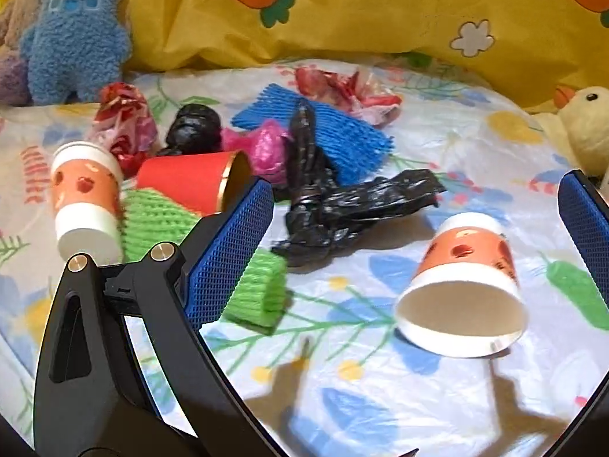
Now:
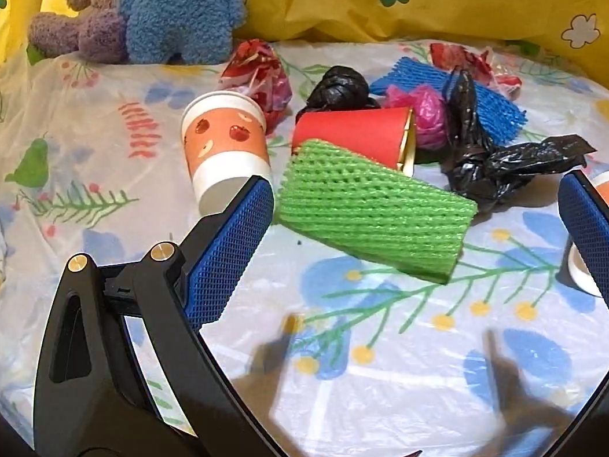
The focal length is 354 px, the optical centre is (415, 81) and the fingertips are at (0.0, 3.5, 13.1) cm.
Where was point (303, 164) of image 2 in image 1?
[133, 214]
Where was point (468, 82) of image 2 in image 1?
[305, 117]
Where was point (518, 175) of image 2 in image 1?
[354, 220]
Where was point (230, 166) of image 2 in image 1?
[76, 216]
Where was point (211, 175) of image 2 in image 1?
[62, 225]
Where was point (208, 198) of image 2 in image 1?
[63, 246]
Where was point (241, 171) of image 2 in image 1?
[84, 221]
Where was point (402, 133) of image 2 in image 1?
[220, 181]
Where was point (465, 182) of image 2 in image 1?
[297, 227]
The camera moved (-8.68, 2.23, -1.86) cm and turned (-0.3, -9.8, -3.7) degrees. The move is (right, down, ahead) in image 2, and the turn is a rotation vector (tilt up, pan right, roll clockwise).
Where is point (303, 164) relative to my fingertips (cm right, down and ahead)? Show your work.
Same point in image 1: (133, 214)
Lens distortion: too large to triangulate
Depth ≈ 21.2 cm
Right of the camera ≈ -7.1 cm
Down from the camera ≈ 5.2 cm
Offset = (right, down, depth) − fingertips = (-7.1, 5.2, 21.2) − (0.0, 3.5, 13.1) = (-7.1, 1.7, 8.1) cm
Between the fingers? no
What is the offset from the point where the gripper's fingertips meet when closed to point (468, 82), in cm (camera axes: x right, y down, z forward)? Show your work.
Same point in image 1: (305, 117)
Lens distortion: small
Corrected for the turn = (305, 117) rotated by (0.3, 9.8, 3.7) degrees = (367, 109)
Parallax in x = 367 − 468 = -101 px
Pixels from centre = 367 − 415 = -48 px
Depth = (focal length × move right − pixels from centre × move ahead) / parallax = (354 × (-8.68) − (-48) × (-1.86)) / (-101) = (-3072.72 − 89.28) / (-101) = -3162 / (-101) = 31.3 cm
Right of the camera = (x − centre x) × depth / focal length = (468 − 415) × 31.3 / 354 = 4.7 cm
Down from the camera = (y − centre y) × depth / focal length = (82 − 81) × 31.3 / 354 = 0.1 cm
Offset = (right, down, depth) − fingertips = (4.7, 0.1, 31.3) − (0.0, 3.5, 13.1) = (4.7, -3.4, 18.2) cm
Between the fingers? no
